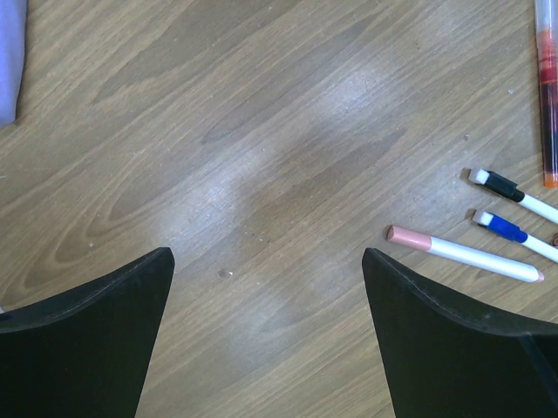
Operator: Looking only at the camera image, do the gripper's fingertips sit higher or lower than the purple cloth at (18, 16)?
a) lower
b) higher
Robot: a)
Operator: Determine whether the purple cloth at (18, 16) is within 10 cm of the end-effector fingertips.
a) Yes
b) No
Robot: b)
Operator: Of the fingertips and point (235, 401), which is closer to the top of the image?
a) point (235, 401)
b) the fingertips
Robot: b)
